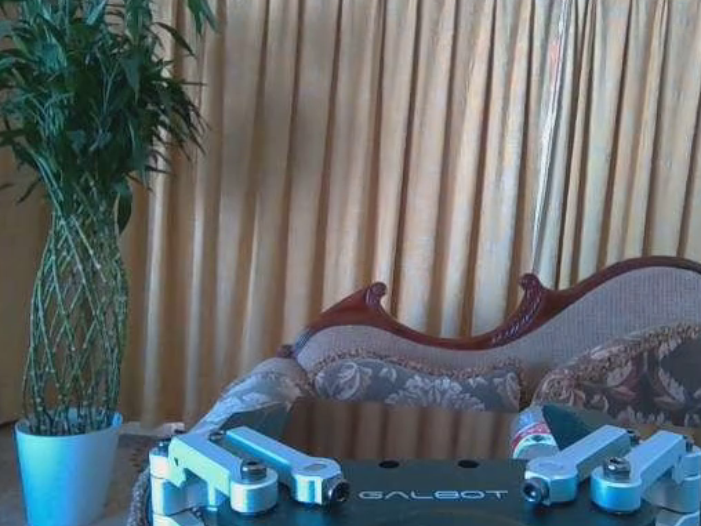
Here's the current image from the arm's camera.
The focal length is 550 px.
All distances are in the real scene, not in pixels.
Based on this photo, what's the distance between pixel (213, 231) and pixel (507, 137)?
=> The distance is about 1.4 m.
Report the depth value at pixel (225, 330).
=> Roughly 2.6 m.
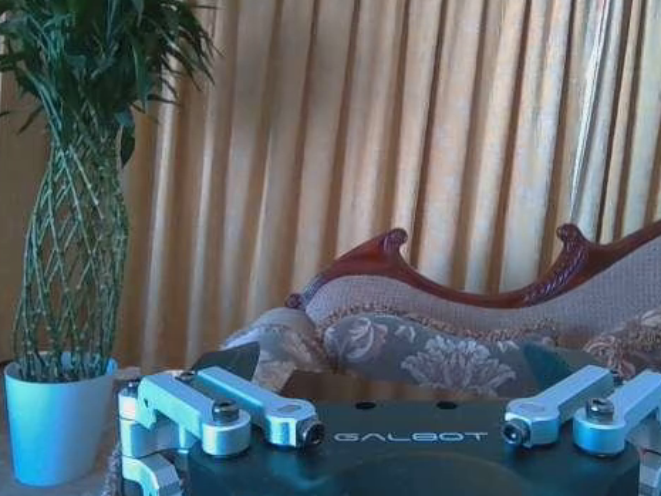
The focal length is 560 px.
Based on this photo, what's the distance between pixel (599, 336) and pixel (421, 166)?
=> The distance is about 1.0 m.
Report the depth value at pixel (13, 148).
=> Roughly 2.5 m.
